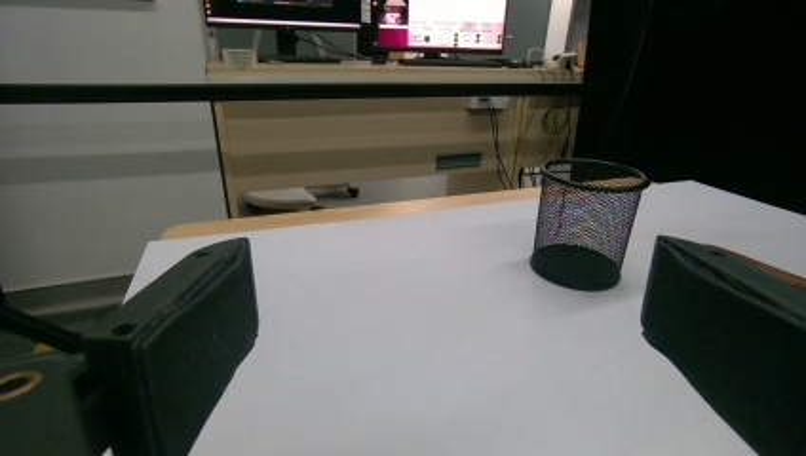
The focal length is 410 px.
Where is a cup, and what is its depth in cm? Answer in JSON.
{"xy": [586, 223], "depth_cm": 34.3}
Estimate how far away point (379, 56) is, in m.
1.757
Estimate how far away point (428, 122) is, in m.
1.596
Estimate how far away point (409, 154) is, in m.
1.633
